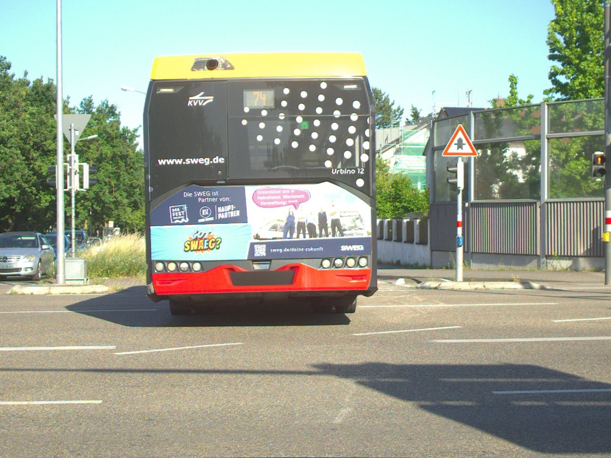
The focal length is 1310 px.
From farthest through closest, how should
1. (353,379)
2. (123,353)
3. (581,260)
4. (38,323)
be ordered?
(581,260)
(38,323)
(123,353)
(353,379)

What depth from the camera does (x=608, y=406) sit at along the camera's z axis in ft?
31.3

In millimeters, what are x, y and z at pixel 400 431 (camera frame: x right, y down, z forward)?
(621, 1321, 8584)

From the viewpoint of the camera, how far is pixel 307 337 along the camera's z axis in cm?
1396

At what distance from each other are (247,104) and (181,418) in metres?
5.39

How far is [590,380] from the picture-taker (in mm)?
10791

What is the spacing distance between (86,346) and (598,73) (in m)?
33.1

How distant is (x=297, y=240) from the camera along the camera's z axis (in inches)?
545

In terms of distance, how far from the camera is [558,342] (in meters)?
13.4

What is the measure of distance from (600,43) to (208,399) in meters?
35.1

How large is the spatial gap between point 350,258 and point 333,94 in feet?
5.71

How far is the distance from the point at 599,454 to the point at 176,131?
283 inches

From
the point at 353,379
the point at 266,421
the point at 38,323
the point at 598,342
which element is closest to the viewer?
the point at 266,421

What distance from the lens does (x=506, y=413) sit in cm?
932

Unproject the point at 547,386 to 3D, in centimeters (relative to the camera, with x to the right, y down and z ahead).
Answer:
(193, 125, 1049)

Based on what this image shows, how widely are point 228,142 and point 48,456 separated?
6.44 metres

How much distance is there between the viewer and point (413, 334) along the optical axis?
556 inches

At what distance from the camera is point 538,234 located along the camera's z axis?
4247cm

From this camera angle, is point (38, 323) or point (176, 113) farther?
point (38, 323)

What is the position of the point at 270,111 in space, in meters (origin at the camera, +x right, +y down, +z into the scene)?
(-0.37, -1.23, 13.80)

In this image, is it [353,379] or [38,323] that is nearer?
[353,379]

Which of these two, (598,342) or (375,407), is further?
(598,342)

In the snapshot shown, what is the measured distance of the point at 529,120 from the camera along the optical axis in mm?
43215
